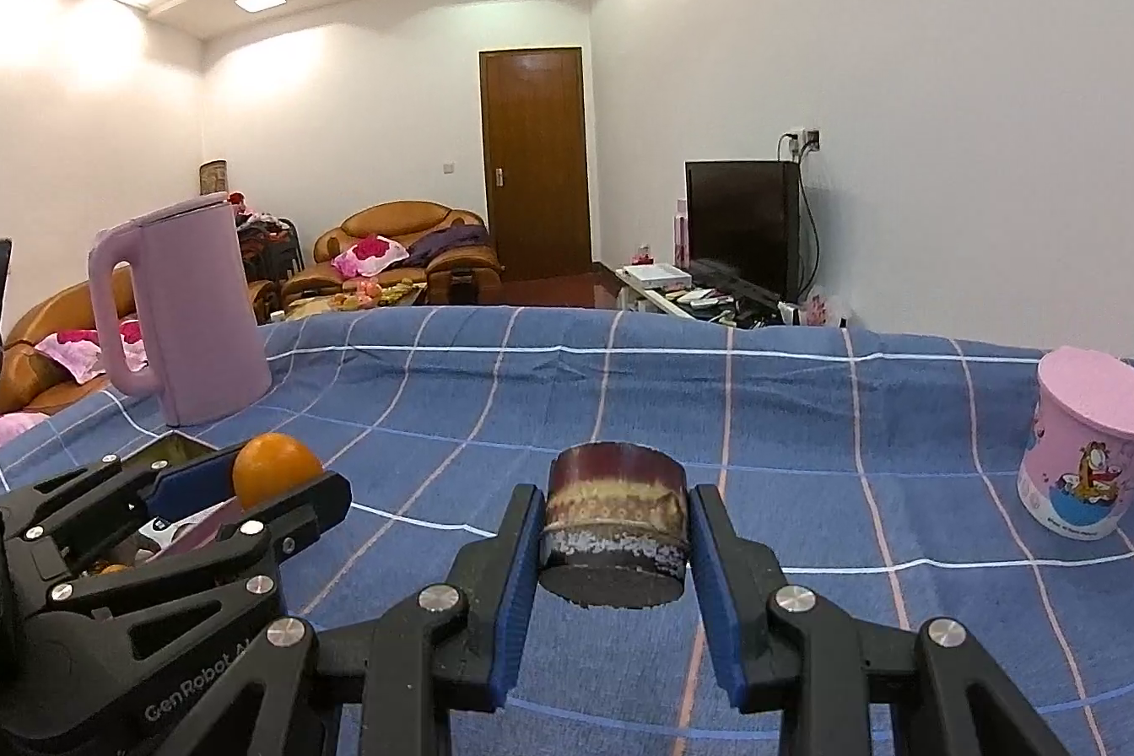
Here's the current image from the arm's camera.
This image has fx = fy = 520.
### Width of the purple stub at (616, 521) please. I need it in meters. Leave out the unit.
0.030

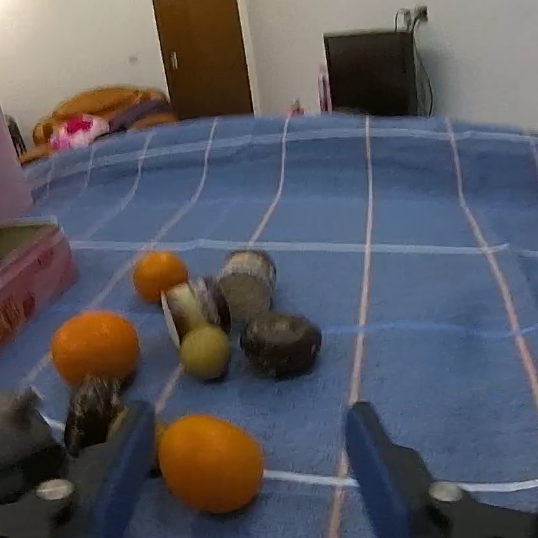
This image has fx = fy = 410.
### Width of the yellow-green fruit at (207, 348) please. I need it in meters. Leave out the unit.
0.024

